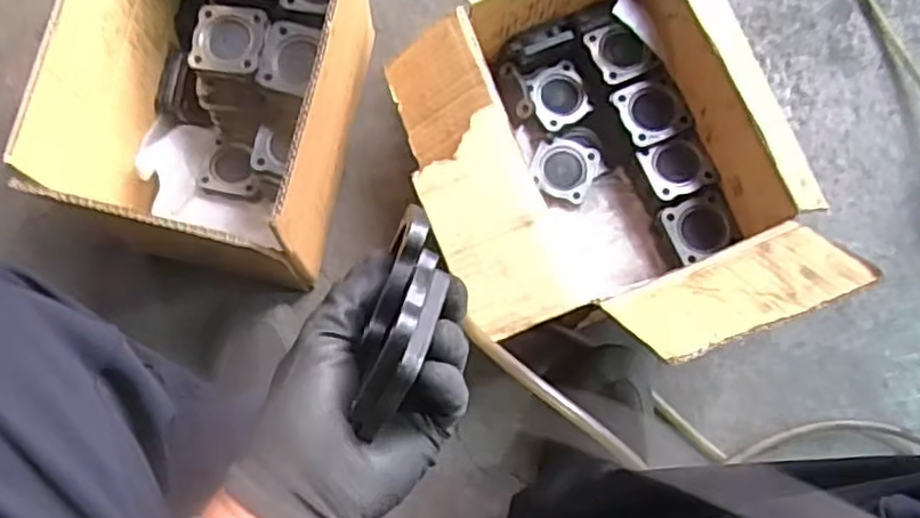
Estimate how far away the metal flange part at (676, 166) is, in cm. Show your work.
Edges: (648, 183), (706, 154)
True span: about 6.6 cm
Span in pixels = sqrt((706 - 648)^2 + (183 - 154)^2) = 65 px
Focal length: about 740 px
Depth = focal length * true span / span in pixels = 740 * 6.6 / 65 = 75.1 cm
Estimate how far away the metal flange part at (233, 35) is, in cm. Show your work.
Edges: (191, 39), (264, 39)
True span: about 7.0 cm
Span in pixels = 264 - 191 = 73 px
Depth = focal length * true span / span in pixels = 740 * 7.0 / 73 = 71.0 cm
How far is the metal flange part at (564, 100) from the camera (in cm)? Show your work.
Edges: (545, 68), (570, 124)
True span: about 6.9 cm
Span in pixels = sqrt((570 - 545)^2 + (124 - 68)^2) = 61 px
Depth = focal length * true span / span in pixels = 740 * 6.9 / 61 = 83.7 cm
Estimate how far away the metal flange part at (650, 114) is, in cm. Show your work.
Edges: (636, 82), (667, 139)
True span: about 6.8 cm
Span in pixels = sqrt((667 - 636)^2 + (139 - 82)^2) = 65 px
Depth = focal length * true span / span in pixels = 740 * 6.8 / 65 = 77.4 cm
